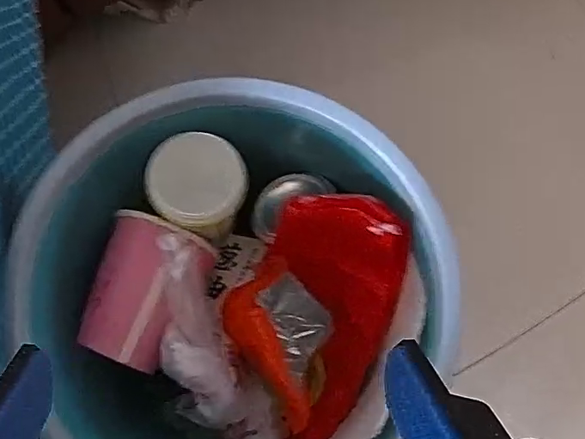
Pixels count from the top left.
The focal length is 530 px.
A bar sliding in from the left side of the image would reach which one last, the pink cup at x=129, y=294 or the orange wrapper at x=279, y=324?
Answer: the orange wrapper
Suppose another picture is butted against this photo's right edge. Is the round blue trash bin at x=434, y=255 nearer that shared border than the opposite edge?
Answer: yes
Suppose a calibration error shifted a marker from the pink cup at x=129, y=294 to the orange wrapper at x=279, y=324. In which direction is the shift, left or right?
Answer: right
